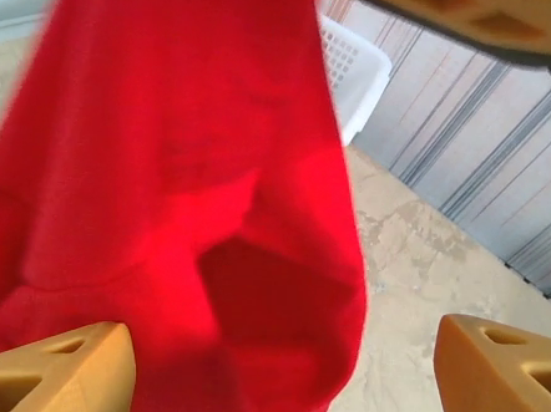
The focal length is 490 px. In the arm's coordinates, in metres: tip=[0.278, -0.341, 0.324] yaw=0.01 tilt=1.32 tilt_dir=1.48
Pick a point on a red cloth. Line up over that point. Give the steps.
Red cloth: at (158, 191)
Where the gripper would land: (280, 339)
Offset right in the picture ≈ -0.030 m
Offset up in the picture ≈ 0.013 m
Picture right, in the arm's axes = (cos(yaw), sin(yaw)) = (cos(0.01), sin(0.01)) = (1.000, 0.010)
Picture up, in the arm's axes = (-sin(yaw), cos(yaw)) = (-0.010, 1.000)
Move = offset right × picture right + offset up × picture up = -0.030 × (1.000, 0.010) + 0.013 × (-0.010, 1.000) = (-0.030, 0.013) m
New position = tip + move = (0.278, -0.341) + (-0.030, 0.013) = (0.248, -0.328) m
Length of the move = √((-0.030)² + 0.013²) = 0.033 m
Lined up before moving (within 0.02 m)? 0.033 ≥ 0.02, so no
